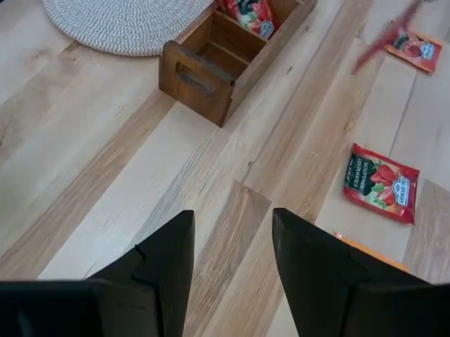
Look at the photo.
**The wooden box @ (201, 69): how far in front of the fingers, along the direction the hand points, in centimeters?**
17.5 cm.

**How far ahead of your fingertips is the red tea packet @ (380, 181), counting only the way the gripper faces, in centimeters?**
18.7 cm.

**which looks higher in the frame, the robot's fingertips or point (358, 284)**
The robot's fingertips.

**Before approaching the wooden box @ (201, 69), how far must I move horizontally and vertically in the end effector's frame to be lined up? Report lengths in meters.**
Left: 0.017 m, then up: 0.049 m.

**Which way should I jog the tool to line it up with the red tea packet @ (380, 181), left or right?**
Right.

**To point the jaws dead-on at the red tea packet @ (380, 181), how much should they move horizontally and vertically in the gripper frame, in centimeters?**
Right: 16.3 cm, then down: 5.8 cm.

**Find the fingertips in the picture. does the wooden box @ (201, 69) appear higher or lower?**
Higher.

